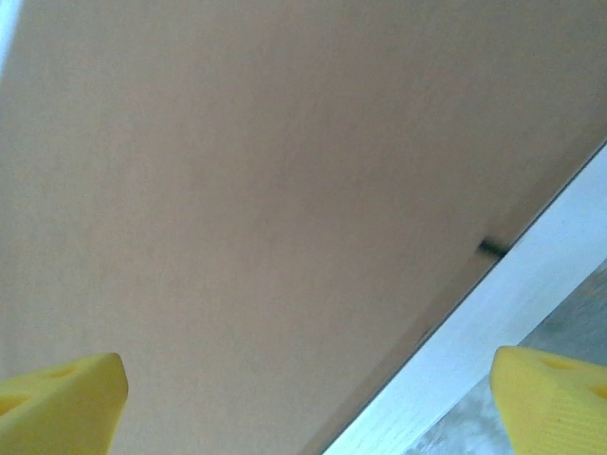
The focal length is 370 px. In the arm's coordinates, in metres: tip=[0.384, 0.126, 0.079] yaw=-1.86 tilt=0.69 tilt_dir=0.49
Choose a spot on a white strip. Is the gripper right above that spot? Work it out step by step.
White strip: pixel (561, 250)
Spot straight below the gripper: (386, 319)
Offset right in the image: about 0.059 m
Offset up in the image: about 0.027 m
Image right, in the arm's axes = (cos(yaw), sin(yaw)) = (cos(-1.86), sin(-1.86)) = (-0.285, -0.958)
Image up, in the arm's axes = (-sin(yaw), cos(yaw)) = (0.958, -0.285)
Move = offset right * image right + offset up * image up = 0.059 * (-0.285, -0.958) + 0.027 * (0.958, -0.285) = (0.009, -0.064) m
New position = tip + move = (0.384, 0.126) + (0.009, -0.064) = (0.393, 0.062) m
Distance to move = sqrt(0.009^2 + (-0.064)^2) = 0.065 m
Lined up (within 0.02 m)? 0.065 >= 0.02, so no
